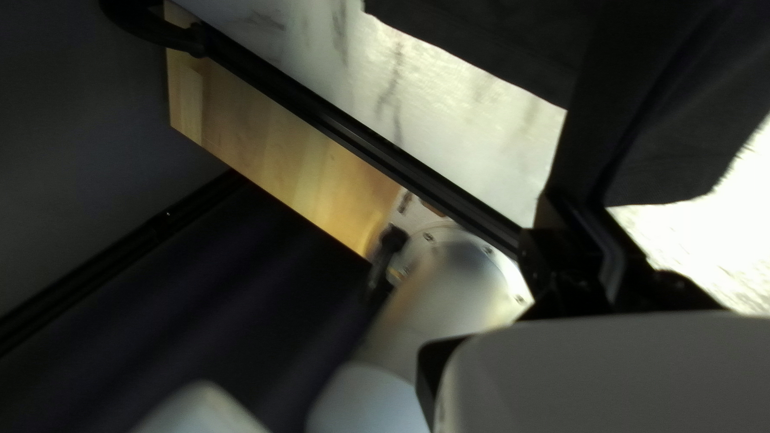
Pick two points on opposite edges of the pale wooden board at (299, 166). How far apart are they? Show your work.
True size ≈ 28.8 cm
Edges: (168, 79), (384, 222)
Size in pixels = sqrt((384 - 168)^2 + (222 - 79)^2) = 259 px
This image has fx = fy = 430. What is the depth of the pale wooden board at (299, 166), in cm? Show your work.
Depth = focal length * true size / size in pixels = 430 * 28.8 / 259 = 47.8 cm
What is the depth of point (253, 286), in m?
0.680
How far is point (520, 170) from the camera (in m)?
0.330
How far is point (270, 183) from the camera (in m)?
0.494
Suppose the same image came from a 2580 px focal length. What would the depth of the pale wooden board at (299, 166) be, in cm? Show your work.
Depth = focal length * true size / size in pixels = 2580 * 28.8 / 259 = 286.9 cm
